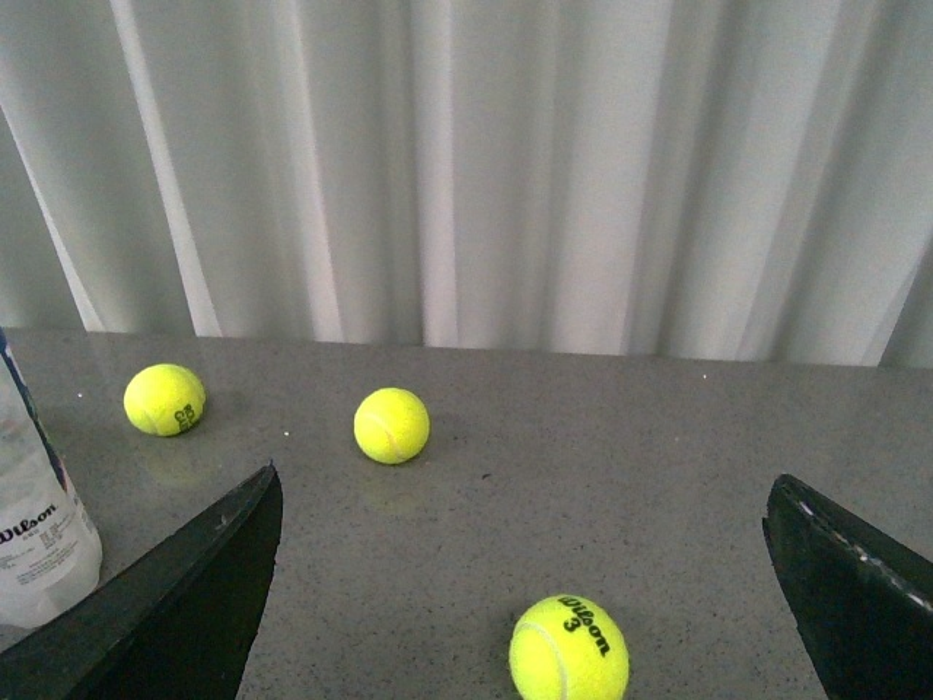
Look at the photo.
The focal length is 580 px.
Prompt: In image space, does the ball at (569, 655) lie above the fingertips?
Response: No

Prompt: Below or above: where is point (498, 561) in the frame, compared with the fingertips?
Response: Below

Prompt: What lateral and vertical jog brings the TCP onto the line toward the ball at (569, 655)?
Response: Right: 2 inches / down: 9 inches

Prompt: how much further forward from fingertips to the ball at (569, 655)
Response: 4 inches

